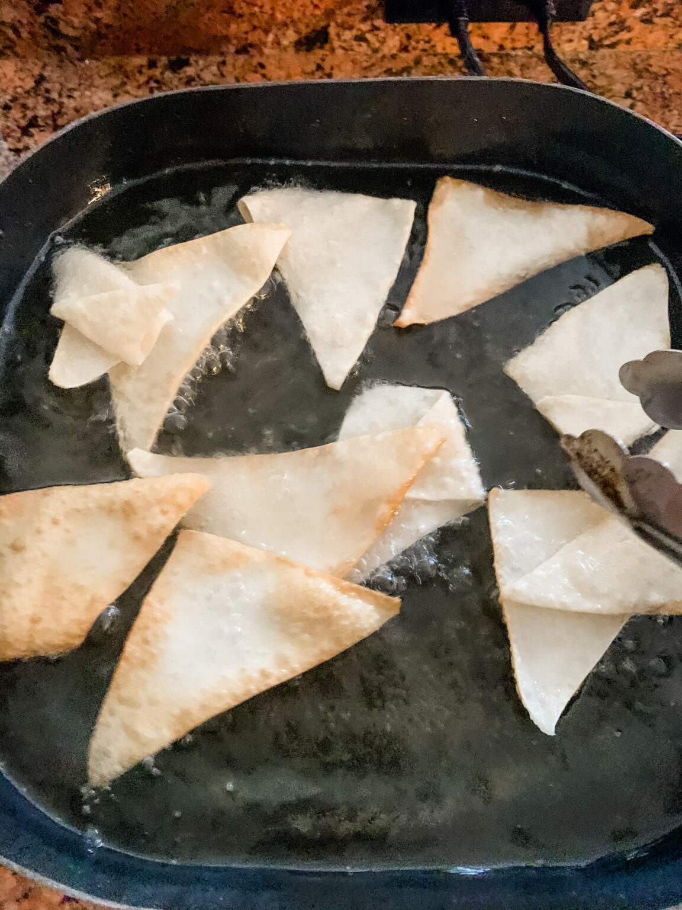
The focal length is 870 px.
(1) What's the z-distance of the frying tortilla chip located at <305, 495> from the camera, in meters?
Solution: Around 0.345m.
